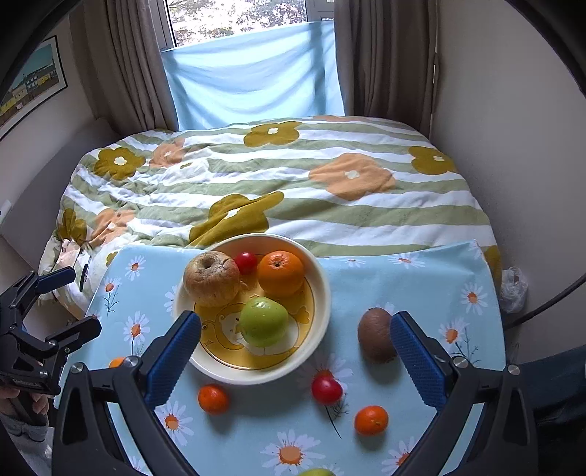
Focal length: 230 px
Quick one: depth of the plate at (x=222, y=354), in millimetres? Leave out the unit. 243
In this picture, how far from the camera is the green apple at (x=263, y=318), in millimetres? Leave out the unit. 220
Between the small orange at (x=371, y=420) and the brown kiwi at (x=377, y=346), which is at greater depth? brown kiwi
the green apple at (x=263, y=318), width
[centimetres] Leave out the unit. 5.0
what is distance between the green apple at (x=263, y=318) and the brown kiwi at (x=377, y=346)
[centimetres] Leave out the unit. 12.3
